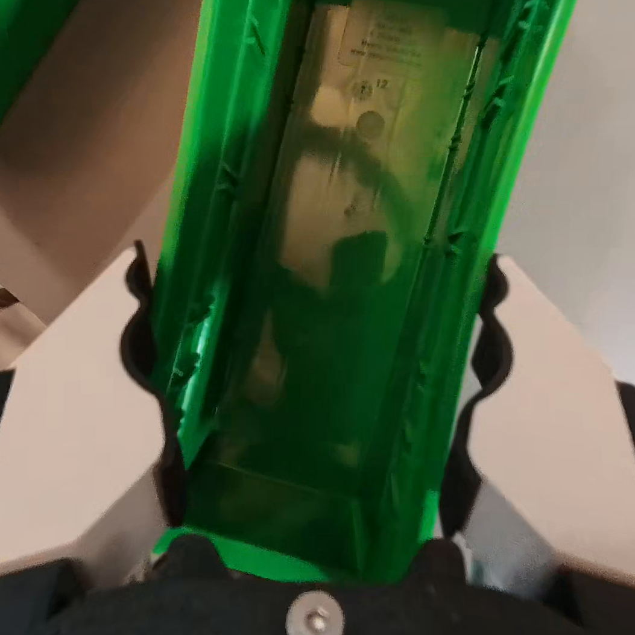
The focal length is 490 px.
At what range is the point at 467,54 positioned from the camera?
19.5 cm

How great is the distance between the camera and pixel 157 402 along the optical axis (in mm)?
81

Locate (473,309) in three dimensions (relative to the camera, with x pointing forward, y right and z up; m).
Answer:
(0.133, 0.043, 0.003)

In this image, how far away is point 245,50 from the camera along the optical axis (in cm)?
14.7

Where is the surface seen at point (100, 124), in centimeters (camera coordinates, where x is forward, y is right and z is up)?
(27.2, -12.4, 11.3)

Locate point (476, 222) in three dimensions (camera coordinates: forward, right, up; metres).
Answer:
(0.139, 0.046, 0.029)

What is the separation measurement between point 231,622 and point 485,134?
0.505 ft

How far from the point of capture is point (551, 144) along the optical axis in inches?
9.62

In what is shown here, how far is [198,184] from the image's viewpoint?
14.4 cm

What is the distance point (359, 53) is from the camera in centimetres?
19.9

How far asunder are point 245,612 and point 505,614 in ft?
0.088

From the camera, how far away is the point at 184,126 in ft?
0.484

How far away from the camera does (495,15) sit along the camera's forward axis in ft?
0.605

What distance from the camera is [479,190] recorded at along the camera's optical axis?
0.142 metres
